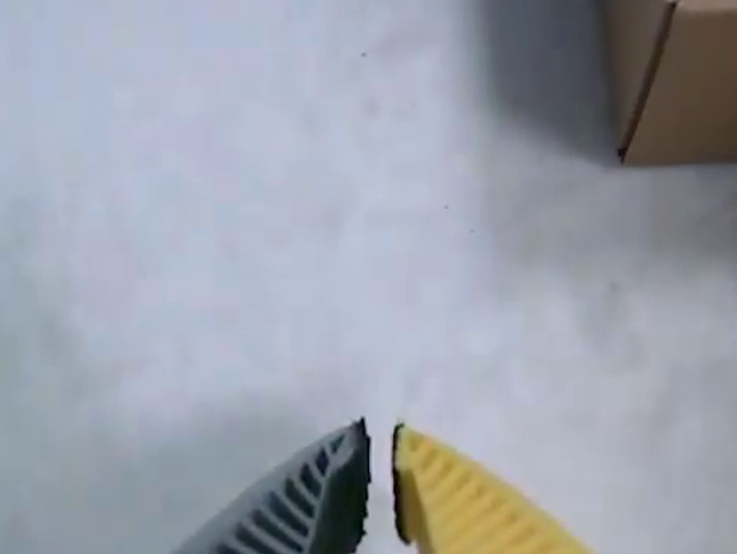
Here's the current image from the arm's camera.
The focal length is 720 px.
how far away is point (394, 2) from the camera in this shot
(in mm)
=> The camera is 204 mm from point (394, 2).
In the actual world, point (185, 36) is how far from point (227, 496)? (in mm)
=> It's about 126 mm.
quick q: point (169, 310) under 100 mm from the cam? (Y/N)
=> N
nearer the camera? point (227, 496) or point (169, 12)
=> Closer: point (227, 496)
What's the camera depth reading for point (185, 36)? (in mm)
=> Maybe 208 mm.
